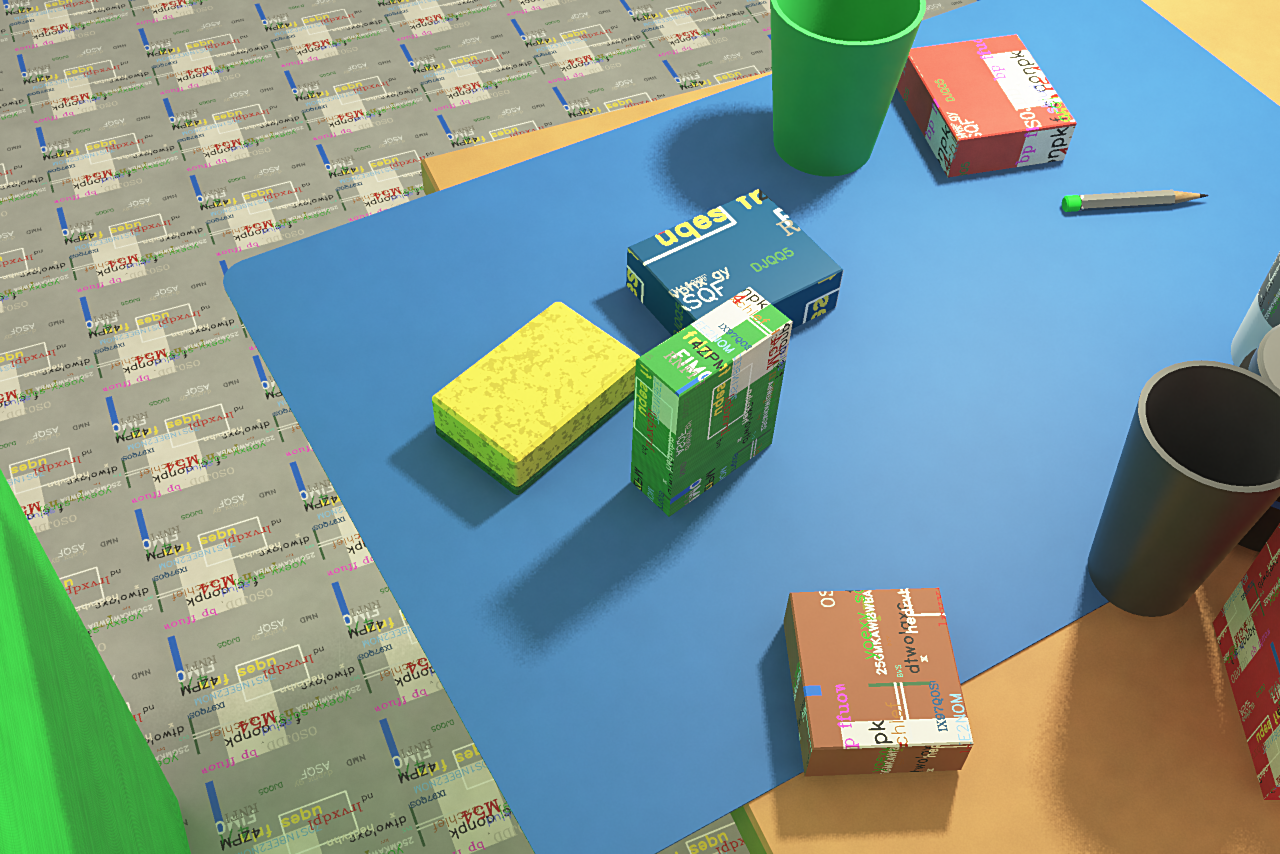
<question>Is pixel (320, 65) less than 420 centimeters out from the lens? (Y/N)</question>
<answer>Y.</answer>
<question>I'm trying to tell which is farther from the camera, pixel (1247, 412) or the box seen at (733, 263).</question>
<answer>The box seen at (733, 263).</answer>
<question>Which has the larger distance to the camera, pixel (942, 51) or the cup seen at (1178, 507)?</question>
<answer>Pixel (942, 51).</answer>
<question>Estimate the distance from the camera to pixel (502, 137).</question>
<answer>190.6 centimeters.</answer>
